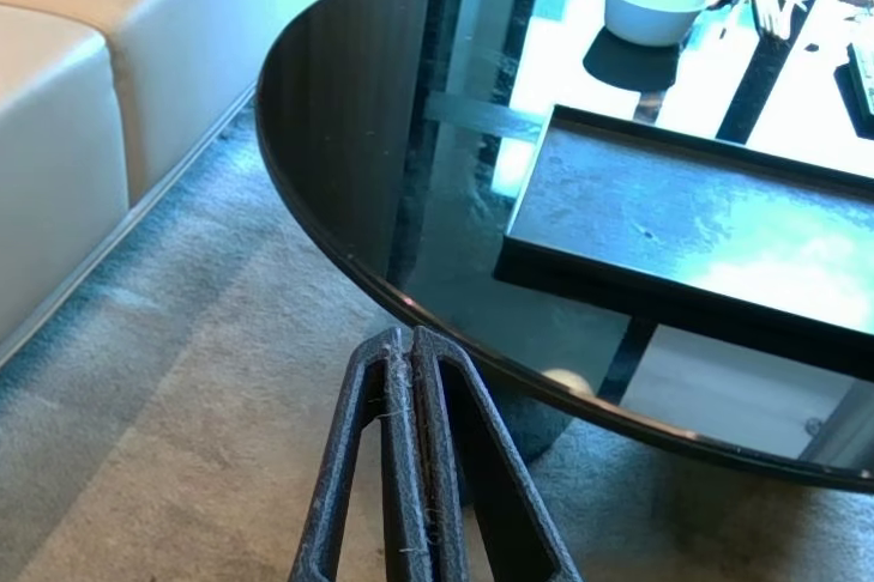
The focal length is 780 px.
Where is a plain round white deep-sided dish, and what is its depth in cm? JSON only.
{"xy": [656, 4], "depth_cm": 96.4}
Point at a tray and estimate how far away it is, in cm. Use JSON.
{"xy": [757, 249], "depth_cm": 64.1}
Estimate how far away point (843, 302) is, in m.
0.600
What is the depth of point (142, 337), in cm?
117.5
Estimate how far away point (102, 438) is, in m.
1.033
